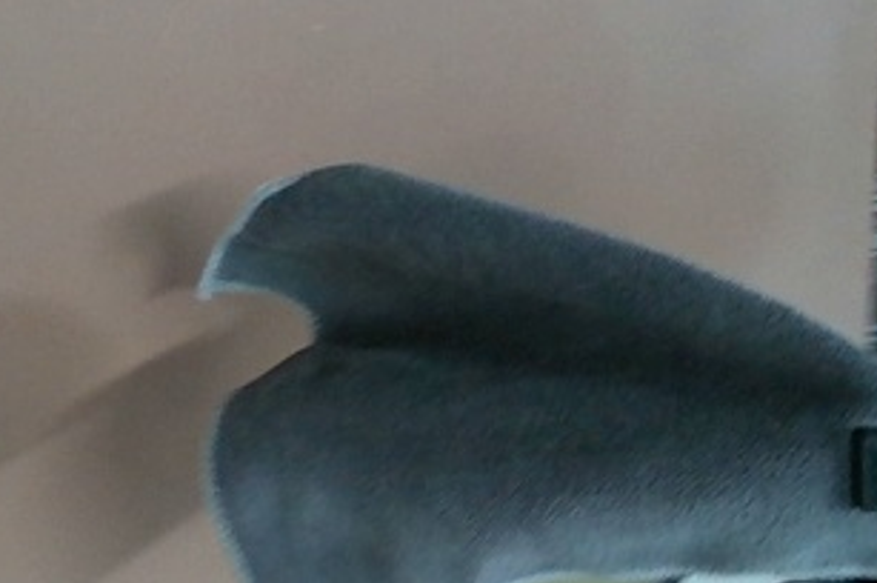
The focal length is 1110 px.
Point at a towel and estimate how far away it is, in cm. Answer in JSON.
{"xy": [544, 401], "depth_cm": 38.5}
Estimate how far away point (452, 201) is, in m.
0.391
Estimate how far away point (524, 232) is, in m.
0.382
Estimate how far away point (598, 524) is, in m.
0.371
